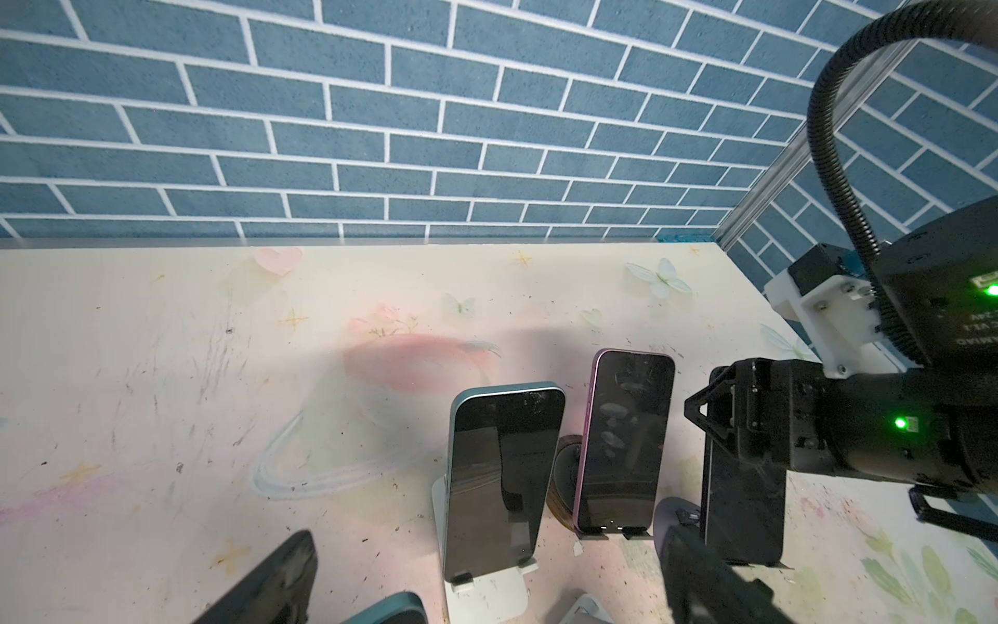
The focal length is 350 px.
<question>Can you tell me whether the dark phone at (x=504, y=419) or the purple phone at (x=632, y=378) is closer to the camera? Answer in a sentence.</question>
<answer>Comparing how far the dark phone at (x=504, y=419) and the purple phone at (x=632, y=378) are from the camera, the nearer is the dark phone.</answer>
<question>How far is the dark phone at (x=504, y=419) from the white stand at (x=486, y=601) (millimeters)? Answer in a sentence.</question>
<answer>In the real scene, the dark phone at (x=504, y=419) and the white stand at (x=486, y=601) are separated by 169 millimeters, point to point.</answer>
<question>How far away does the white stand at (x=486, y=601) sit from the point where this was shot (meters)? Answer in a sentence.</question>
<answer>The estimated depth of the white stand at (x=486, y=601) from the camera is 0.28 meters.</answer>
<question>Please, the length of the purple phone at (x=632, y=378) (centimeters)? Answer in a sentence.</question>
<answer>The true length of the purple phone at (x=632, y=378), not its pixel size, is 14 centimeters.</answer>
